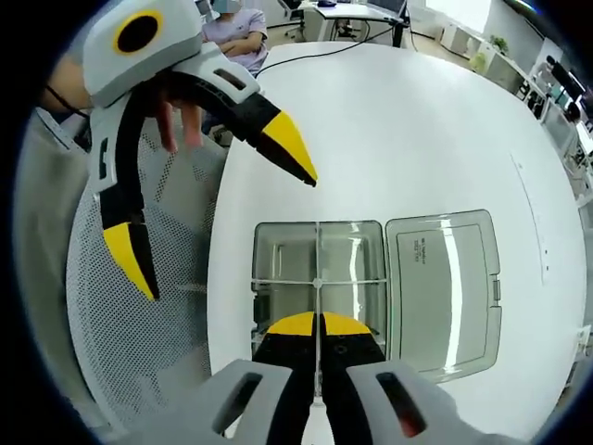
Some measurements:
In terms of distance to the camera, between the divider located at (318, 264) and the round white table located at (417, 130) the larger belongs to the round white table.
Checking the spot at (289, 350) against the spot at (401, 231), the one with less depth is the spot at (289, 350).
Along the camera's viewing axis, the spot at (320, 254) is 209 millimetres out.
